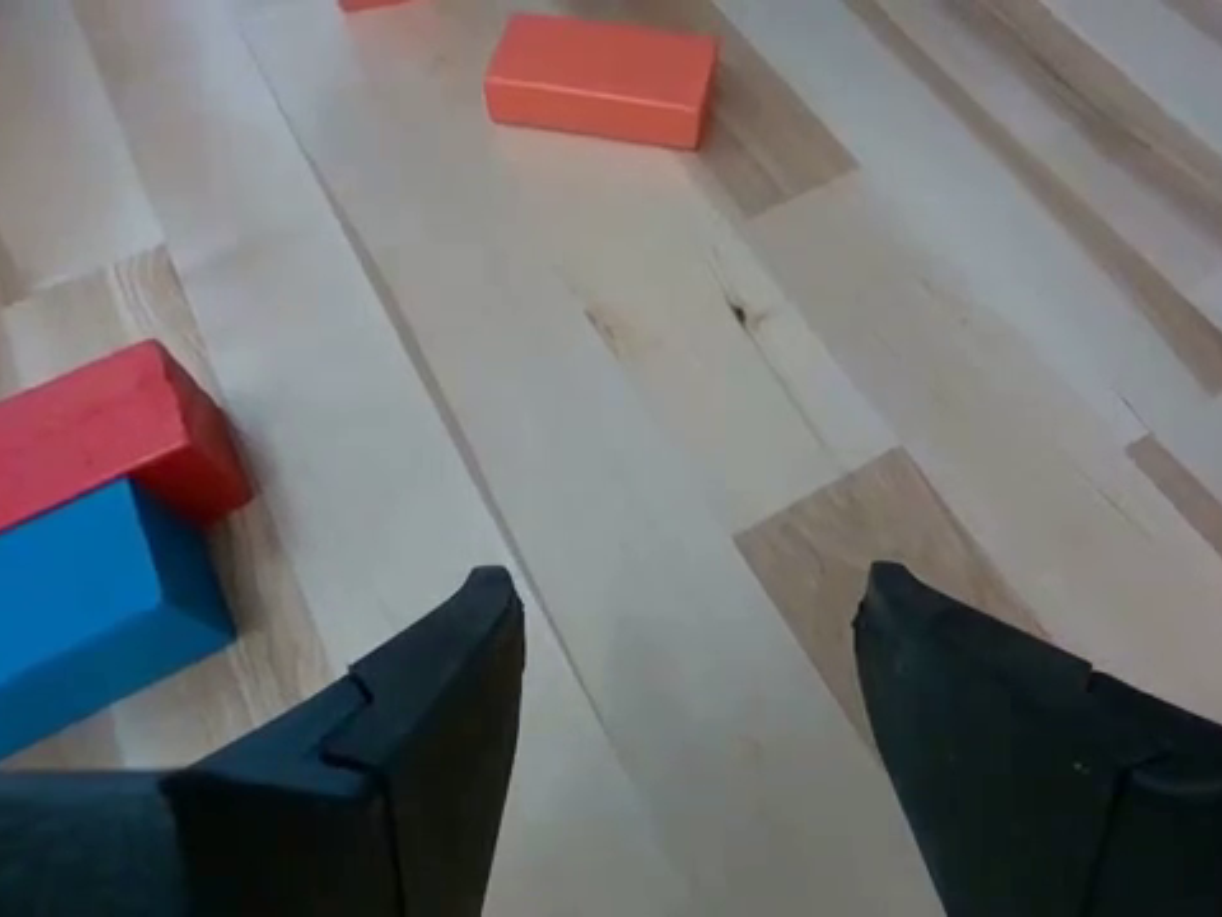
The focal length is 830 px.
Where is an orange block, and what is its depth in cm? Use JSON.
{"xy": [589, 77], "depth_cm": 22.0}
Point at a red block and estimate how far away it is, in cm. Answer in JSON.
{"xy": [126, 419], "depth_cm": 16.3}
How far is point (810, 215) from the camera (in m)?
0.218
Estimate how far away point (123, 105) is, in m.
0.241
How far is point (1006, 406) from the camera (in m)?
0.192
